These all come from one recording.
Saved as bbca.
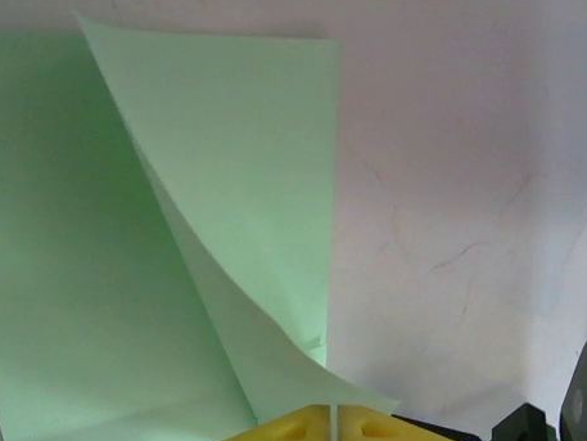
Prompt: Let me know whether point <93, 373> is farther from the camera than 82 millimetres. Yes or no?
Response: Yes.

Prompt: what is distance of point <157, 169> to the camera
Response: Around 122 millimetres.

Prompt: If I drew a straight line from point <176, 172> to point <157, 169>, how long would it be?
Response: Around 5 millimetres.

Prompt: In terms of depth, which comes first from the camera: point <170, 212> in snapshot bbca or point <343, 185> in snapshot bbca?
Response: Point <170, 212> in snapshot bbca.

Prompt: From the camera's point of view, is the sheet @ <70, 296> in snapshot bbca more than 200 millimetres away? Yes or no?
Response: No.

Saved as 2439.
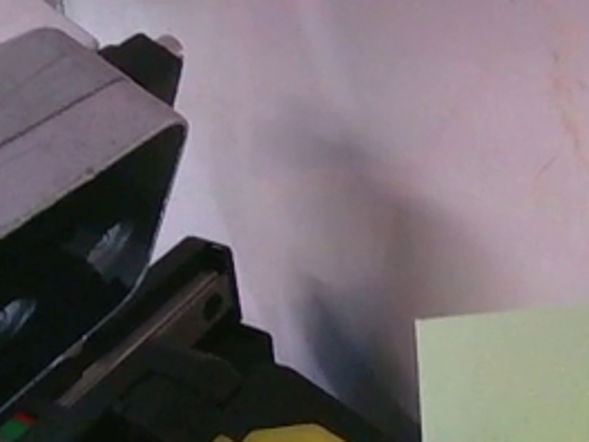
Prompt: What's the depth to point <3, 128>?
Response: Around 108 millimetres.

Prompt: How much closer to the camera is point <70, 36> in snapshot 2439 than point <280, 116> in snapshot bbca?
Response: 20 millimetres.

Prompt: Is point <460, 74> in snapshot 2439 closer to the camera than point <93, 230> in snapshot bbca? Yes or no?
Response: No.

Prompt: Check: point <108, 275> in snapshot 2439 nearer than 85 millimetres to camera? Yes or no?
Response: No.

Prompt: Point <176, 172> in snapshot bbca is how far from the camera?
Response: Around 125 millimetres.

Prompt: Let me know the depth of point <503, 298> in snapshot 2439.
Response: Around 135 millimetres.

